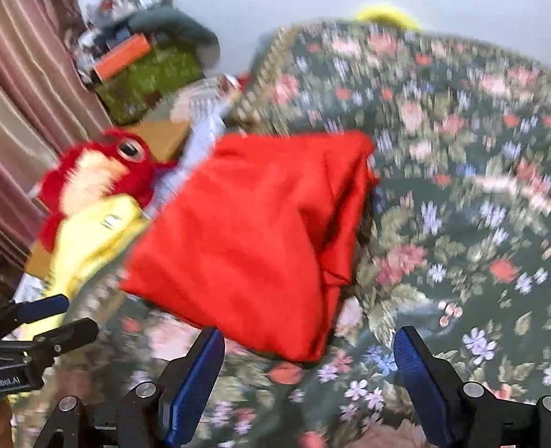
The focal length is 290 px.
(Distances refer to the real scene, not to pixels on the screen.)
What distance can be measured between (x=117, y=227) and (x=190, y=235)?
0.205m

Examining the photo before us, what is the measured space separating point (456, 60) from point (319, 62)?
24.7 cm

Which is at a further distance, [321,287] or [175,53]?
[175,53]

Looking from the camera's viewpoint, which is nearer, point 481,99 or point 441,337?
point 441,337

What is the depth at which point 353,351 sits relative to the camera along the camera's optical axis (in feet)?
0.571

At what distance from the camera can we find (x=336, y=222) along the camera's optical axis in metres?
0.255

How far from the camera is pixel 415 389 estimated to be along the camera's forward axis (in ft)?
0.244

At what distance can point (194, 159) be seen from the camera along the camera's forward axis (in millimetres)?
441

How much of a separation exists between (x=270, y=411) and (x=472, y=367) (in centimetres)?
14.2

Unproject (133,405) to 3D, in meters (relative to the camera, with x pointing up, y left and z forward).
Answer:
(-0.046, 0.040, 0.060)

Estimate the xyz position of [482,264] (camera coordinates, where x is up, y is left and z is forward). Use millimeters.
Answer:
(-26, -148, 168)

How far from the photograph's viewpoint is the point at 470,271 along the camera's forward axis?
0.558 feet

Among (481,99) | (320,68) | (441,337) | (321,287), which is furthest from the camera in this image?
(320,68)

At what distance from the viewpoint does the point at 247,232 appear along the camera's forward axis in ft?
0.800

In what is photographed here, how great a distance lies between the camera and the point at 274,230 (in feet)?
0.767

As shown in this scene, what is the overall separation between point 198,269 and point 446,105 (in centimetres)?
38.9

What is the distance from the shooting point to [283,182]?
267 millimetres

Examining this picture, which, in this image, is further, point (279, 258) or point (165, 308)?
point (165, 308)

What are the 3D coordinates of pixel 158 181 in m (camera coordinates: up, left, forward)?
(0.088, 0.230, 0.535)

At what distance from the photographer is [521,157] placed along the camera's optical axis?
241 millimetres

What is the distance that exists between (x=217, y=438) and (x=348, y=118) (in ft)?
1.322

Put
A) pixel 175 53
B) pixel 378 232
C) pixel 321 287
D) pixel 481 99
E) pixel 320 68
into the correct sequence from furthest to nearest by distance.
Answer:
pixel 175 53, pixel 320 68, pixel 481 99, pixel 378 232, pixel 321 287

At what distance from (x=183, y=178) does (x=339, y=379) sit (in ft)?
1.211
